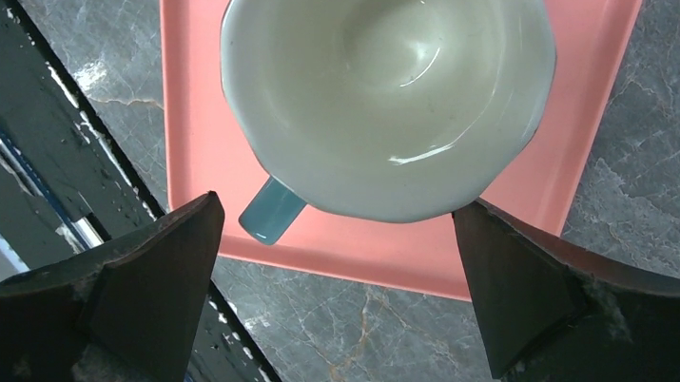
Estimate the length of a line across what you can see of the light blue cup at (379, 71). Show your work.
True size: about 8.1 cm
Edge pixels: (224, 91), (555, 49)
Size in pixels = sqrt((555 - 224)^2 + (91 - 49)^2) = 334 px
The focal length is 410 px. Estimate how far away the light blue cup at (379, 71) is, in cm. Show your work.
Distance = focal length * true size / size in pixels = 410 * 8.1 / 334 = 9.9 cm
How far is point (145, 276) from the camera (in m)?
0.091
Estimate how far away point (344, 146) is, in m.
0.110
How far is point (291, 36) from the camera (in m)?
0.105
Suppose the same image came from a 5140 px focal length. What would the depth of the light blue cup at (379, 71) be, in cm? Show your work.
Distance = focal length * true size / size in pixels = 5140 * 8.1 / 334 = 124.7 cm
